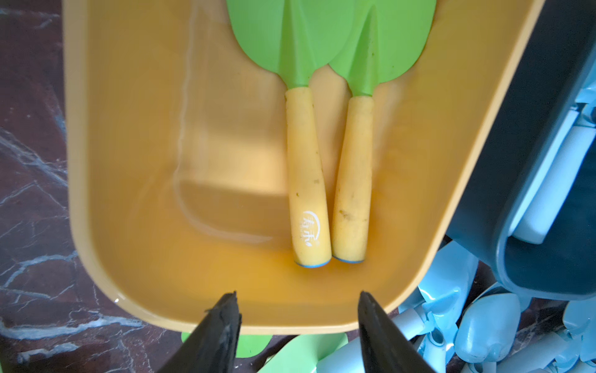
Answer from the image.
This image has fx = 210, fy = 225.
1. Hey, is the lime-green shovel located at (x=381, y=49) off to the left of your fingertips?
no
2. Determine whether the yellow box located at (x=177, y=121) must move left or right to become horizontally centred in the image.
right
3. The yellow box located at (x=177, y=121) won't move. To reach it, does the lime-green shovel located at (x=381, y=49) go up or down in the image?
down
